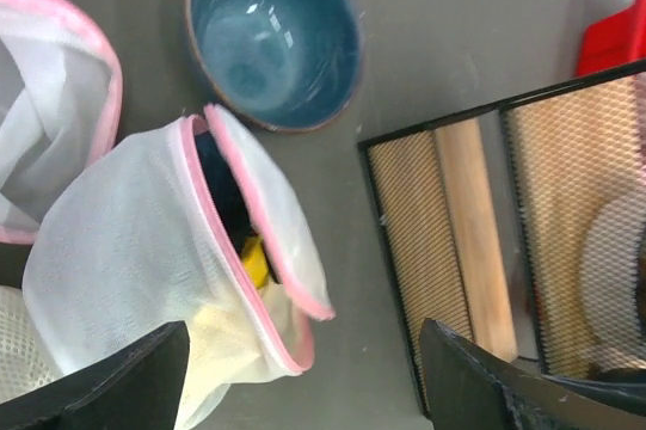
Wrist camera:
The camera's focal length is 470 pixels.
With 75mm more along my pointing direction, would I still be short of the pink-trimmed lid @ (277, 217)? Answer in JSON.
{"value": true}

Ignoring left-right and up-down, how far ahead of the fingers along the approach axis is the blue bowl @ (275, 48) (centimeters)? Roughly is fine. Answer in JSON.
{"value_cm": 31}

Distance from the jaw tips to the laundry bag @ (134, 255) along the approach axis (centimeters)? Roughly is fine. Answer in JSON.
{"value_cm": 8}

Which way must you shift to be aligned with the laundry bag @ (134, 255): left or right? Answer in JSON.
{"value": "left"}

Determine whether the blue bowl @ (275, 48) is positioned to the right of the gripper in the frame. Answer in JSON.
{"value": false}

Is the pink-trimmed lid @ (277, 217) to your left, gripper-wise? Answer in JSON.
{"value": true}

